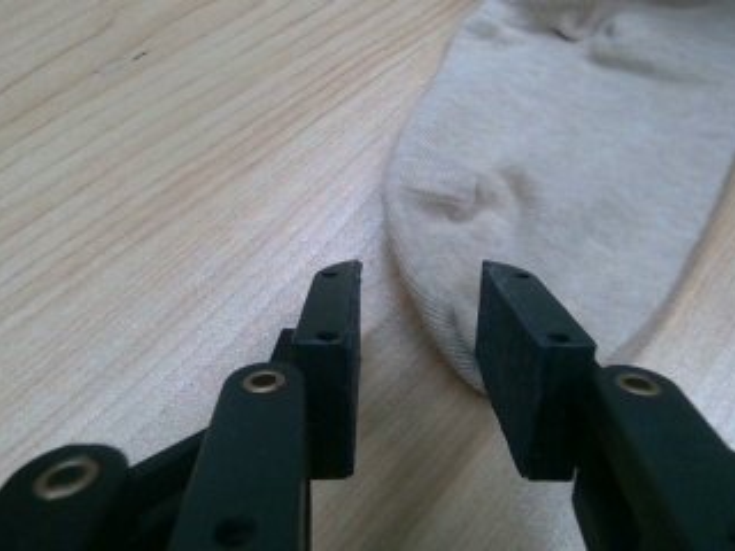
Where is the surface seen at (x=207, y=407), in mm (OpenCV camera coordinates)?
(-35, 29, 110)

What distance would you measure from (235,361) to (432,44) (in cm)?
11.7

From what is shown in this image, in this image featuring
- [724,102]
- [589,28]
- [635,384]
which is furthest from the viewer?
[589,28]

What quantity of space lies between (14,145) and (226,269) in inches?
3.10

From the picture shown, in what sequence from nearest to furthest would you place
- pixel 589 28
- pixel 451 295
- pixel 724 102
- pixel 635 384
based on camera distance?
pixel 635 384
pixel 451 295
pixel 724 102
pixel 589 28

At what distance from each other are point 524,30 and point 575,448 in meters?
0.139

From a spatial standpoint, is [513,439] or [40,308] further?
[40,308]

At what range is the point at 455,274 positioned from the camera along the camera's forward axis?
10.4cm

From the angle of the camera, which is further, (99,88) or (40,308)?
(99,88)

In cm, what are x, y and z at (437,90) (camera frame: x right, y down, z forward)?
(2.0, -5.3, 14.2)

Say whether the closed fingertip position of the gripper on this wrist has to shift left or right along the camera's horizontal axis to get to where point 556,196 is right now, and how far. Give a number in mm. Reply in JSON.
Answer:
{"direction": "right", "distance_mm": 33}

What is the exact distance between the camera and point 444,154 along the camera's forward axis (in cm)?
12.5

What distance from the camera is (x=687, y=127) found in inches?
5.12

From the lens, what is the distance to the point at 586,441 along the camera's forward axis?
0.067 meters

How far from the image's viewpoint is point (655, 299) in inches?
4.01

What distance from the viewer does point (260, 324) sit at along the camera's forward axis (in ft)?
0.388

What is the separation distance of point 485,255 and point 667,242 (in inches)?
1.59

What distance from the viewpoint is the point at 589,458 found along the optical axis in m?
0.067

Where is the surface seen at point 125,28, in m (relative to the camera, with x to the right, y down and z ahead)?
(-0.081, -0.083, 0.167)

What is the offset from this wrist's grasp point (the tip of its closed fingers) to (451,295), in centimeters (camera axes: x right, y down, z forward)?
(0.6, -0.4, -1.2)

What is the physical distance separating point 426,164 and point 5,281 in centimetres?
10.9

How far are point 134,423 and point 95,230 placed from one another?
2.11 inches

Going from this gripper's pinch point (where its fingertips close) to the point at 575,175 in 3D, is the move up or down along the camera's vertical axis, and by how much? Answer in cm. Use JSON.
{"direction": "up", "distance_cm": 3.2}

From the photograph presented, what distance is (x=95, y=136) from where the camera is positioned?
14.6cm

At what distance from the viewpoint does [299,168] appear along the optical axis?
0.139m

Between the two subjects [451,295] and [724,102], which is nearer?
[451,295]

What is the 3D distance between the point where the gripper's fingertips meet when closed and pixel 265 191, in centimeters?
5.4
